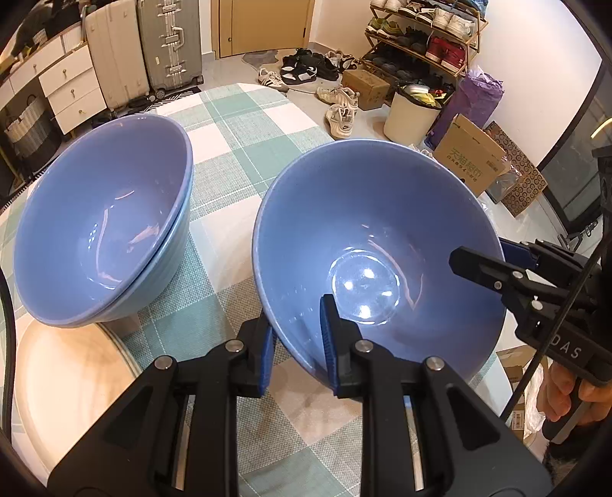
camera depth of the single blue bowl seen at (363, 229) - 21.7cm
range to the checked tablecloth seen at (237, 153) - 32.8cm
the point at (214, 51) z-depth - 173.2cm
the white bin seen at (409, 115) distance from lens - 112.9cm
